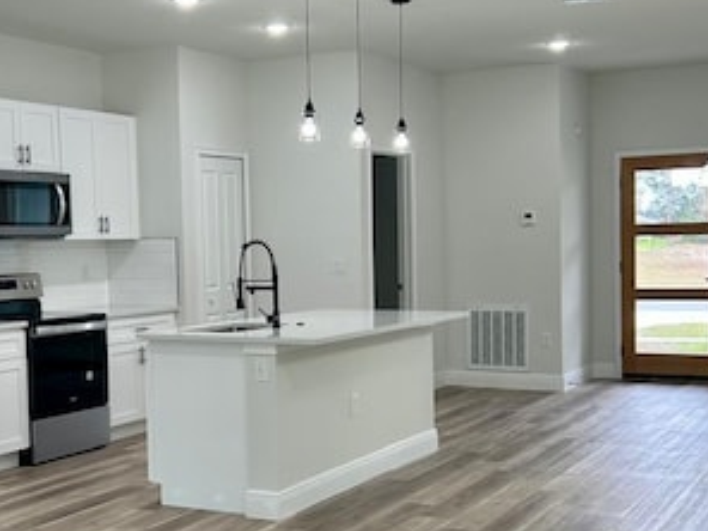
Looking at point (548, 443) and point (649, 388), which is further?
point (649, 388)

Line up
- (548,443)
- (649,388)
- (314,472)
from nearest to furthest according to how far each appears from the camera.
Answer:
(314,472), (548,443), (649,388)

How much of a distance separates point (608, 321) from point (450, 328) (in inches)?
58.5

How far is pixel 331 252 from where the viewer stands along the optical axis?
342 inches

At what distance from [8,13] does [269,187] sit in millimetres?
2681

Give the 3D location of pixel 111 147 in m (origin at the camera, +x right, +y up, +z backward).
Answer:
(-1.71, 0.83, -7.87)

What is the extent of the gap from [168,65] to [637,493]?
173 inches

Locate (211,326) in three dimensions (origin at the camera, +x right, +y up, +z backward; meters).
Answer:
(-0.78, -0.33, -6.10)

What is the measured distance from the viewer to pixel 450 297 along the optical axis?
10.2 m

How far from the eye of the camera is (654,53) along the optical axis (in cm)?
939

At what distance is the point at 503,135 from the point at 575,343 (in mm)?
1950

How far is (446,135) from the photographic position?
33.3 feet

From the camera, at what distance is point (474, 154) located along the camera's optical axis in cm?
1004

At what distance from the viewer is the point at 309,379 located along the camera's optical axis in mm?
5733

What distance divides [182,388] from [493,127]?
510cm

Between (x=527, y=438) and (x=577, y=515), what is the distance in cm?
203

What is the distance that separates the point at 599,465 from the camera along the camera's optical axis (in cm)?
665

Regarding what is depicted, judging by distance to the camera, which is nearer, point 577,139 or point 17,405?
point 17,405

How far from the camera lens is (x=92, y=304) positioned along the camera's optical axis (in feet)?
26.3

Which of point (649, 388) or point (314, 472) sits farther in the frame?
point (649, 388)

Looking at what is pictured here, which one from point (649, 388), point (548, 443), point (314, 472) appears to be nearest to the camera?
point (314, 472)

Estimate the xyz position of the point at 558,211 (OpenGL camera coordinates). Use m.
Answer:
(1.73, 0.45, -9.70)

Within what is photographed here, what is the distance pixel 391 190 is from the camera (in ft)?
31.9
